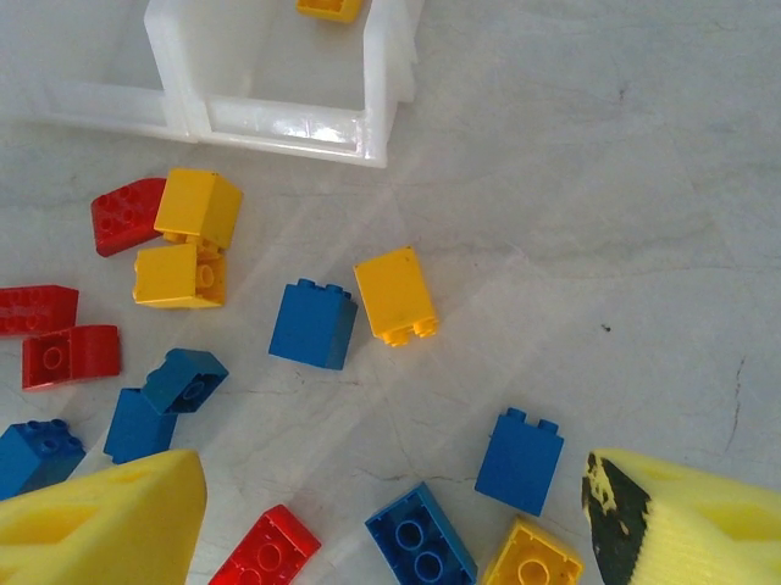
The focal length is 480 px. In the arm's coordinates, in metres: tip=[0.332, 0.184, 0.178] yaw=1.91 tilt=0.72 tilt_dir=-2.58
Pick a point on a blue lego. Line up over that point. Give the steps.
Blue lego: pixel (315, 319)
Going straight down, the gripper lands at: (452, 433)
Error right in the image ≈ -0.064 m
Error up in the image ≈ 0.058 m
Image right, in the arm's axes = (cos(yaw), sin(yaw)) = (cos(1.91), sin(1.91)) = (-0.333, 0.943)
Image up, in the arm's axes = (-sin(yaw), cos(yaw)) = (-0.943, -0.333)
Move = error right × image right + error up × image up = -0.064 × (-0.333, 0.943) + 0.058 × (-0.943, -0.333) = (-0.033, -0.080) m
Goal = tip + move = (0.332, 0.184) + (-0.033, -0.080) = (0.299, 0.104) m
Length of the move = √((-0.033)² + (-0.080)²) = 0.087 m
Lined up before moving (within 0.02 m)? 0.087 ≥ 0.02, so no
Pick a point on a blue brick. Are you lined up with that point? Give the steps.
Blue brick: pixel (521, 456)
Going straight down, the gripper lands at: (452, 433)
Error right in the image ≈ 0.033 m
Error up in the image ≈ -0.011 m
Image right, in the arm's axes = (cos(yaw), sin(yaw)) = (cos(1.91), sin(1.91)) = (-0.333, 0.943)
Image up, in the arm's axes = (-sin(yaw), cos(yaw)) = (-0.943, -0.333)
Move = error right × image right + error up × image up = 0.033 × (-0.333, 0.943) + (-0.011) × (-0.943, -0.333) = (-0.001, 0.035) m
Goal = tip + move = (0.332, 0.184) + (-0.001, 0.035) = (0.331, 0.219) m
Length of the move = √((-0.001)² + 0.035²) = 0.035 m
Lined up (within 0.02 m)? 0.035 ≥ 0.02, so no
